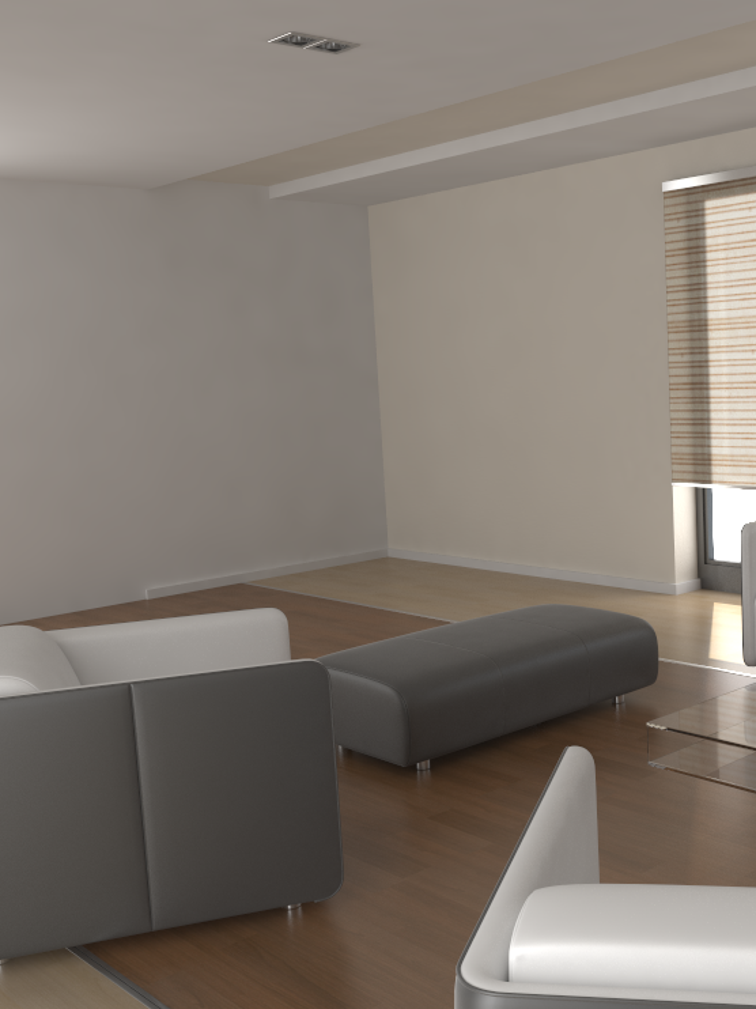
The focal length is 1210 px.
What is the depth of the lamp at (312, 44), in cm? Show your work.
Endpoints: (275, 36), (350, 50)
Real span ~ 27.0 cm
Apparent span = sqrt((350 - 275)**2 + (50 - 36)**2) = 76 px
Depth = focal length * real span / apparent span = 1210 * 27.0 / 76 = 429.9 cm
